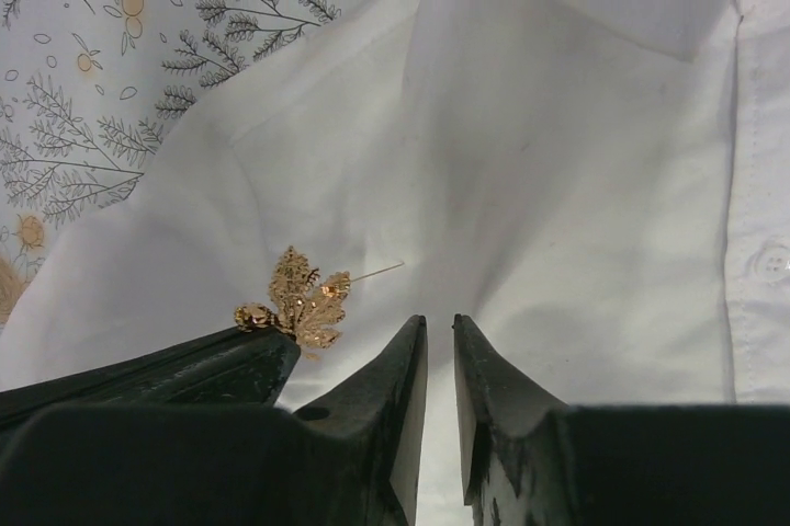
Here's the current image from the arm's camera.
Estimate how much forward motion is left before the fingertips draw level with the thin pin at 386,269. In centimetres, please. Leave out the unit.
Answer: 4.1
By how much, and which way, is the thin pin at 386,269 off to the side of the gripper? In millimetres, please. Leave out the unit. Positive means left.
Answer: +22
